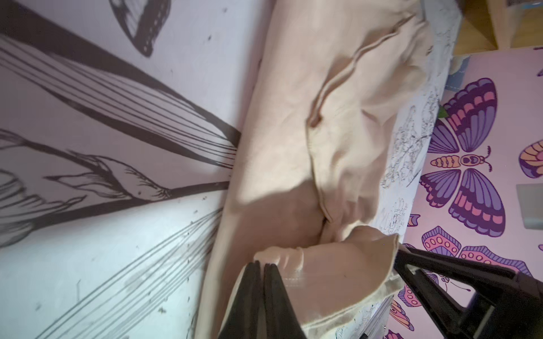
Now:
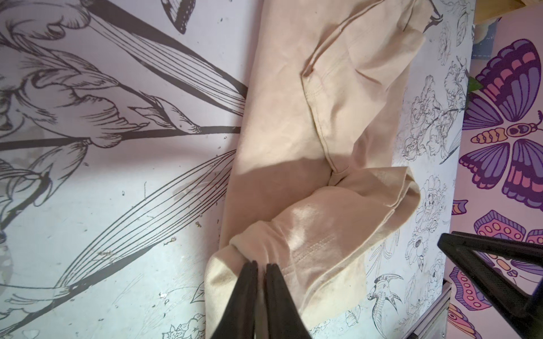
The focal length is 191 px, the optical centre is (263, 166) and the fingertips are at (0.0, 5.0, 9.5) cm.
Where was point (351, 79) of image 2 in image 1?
[357, 123]
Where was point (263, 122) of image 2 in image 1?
[259, 183]
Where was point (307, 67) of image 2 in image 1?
[314, 114]
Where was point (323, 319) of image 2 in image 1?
out of view
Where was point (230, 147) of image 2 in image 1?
[211, 209]
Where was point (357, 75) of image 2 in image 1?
[361, 117]
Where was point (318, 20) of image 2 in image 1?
[329, 50]
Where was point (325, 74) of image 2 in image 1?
[331, 117]
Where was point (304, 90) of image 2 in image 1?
[307, 140]
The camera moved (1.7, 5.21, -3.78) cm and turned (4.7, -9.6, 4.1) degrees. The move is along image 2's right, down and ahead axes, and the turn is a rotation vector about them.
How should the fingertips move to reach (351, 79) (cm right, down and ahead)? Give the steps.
Match in image 1: (357, 123)
Lens distortion: small
With the camera's turn undone = (357, 123) rotated by (-4.7, 9.6, -4.1) degrees = (395, 127)
Parallax in y = 127 - 79 = 48 px
Pixels from centre = 127 - 166 = -39 px
Depth = (focal length * move down - pixels from centre * move ahead) / parallax = (191 * 5.21 - (-39) * (-3.78)) / 48 = (995.11 - 147.42) / 48 = 847.69 / 48 = 17.7 cm
Right of the camera ~ 8.2 cm
Down from the camera ~ -7.5 cm
Offset = (right, down, depth) - fingertips = (8.2, -7.5, 17.7) - (0.0, 5.0, 9.5) = (8.2, -12.5, 8.2) cm
Between the fingers? no
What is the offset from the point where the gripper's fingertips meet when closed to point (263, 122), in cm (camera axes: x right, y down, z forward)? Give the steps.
Match in image 1: (259, 183)
Lens distortion: small
With the camera's turn undone = (259, 183) rotated by (-4.7, 9.6, -4.1) degrees = (293, 198)
Parallax in y = 198 - 122 = 76 px
Pixels from centre = 198 - 166 = 32 px
Depth = (focal length * move down - pixels from centre * move ahead) / parallax = (191 * 5.21 - 32 * (-3.78)) / 76 = (995.11 - (-120.96)) / 76 = 1116.07 / 76 = 14.7 cm
Right of the camera ~ 0.0 cm
Down from the camera ~ -3.2 cm
Offset = (right, down, depth) - fingertips = (0.0, -3.2, 14.7) - (0.0, 5.0, 9.5) = (0.0, -8.2, 5.2) cm
Between the fingers? no
